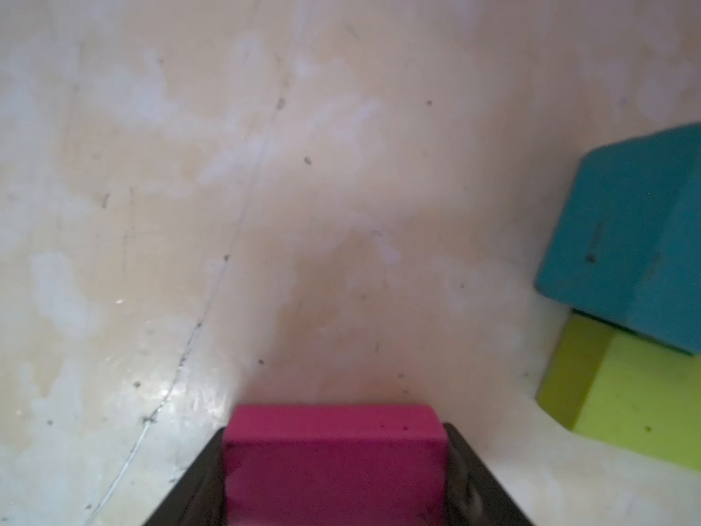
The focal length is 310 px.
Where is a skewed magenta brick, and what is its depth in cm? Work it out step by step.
Position in the image: (322, 467)
Opposite edges: (224, 466), (445, 466)
Apparent span = 445 − 224 = 221 px
Real span ≈ 5.9 cm
Depth = focal length × real span / apparent span = 310 × 5.9 / 221 = 8.3 cm
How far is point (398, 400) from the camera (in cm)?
9.9
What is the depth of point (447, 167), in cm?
8.9
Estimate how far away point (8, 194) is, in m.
0.086
